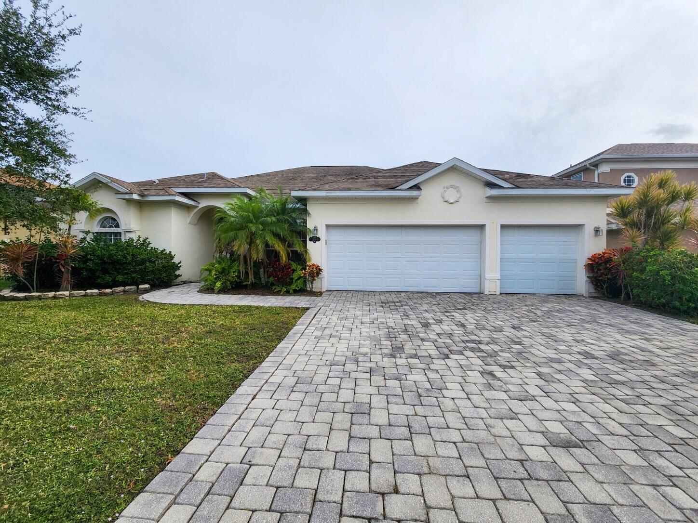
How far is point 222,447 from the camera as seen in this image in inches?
87.1

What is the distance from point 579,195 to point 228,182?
12.8m

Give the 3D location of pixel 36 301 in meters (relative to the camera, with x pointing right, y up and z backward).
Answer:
(-8.95, -1.14, -8.17)

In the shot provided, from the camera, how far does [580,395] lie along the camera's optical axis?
3.04m

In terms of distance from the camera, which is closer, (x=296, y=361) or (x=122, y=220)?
(x=296, y=361)

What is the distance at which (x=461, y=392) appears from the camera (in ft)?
10.2

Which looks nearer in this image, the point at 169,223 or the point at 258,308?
the point at 258,308

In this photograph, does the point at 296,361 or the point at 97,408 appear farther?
the point at 296,361

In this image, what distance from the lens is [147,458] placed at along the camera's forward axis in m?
2.08

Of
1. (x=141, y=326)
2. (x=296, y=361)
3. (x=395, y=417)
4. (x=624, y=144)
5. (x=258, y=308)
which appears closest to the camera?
(x=395, y=417)

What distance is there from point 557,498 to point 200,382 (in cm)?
338

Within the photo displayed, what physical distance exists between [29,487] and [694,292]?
427 inches

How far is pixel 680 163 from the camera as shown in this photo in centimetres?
1581

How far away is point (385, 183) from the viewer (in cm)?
1005

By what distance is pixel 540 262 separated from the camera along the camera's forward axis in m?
9.55

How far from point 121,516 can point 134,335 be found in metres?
4.24

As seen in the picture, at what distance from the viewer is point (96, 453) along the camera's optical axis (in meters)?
2.12

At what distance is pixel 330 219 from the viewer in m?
9.93

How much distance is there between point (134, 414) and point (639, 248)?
11619mm

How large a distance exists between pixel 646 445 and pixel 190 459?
138 inches

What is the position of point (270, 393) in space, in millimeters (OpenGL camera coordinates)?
(-845, -1419, -3057)

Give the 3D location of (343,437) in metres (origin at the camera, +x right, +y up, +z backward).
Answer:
(-0.04, -1.45, -2.35)

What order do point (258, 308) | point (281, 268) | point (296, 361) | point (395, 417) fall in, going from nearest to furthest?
point (395, 417), point (296, 361), point (258, 308), point (281, 268)
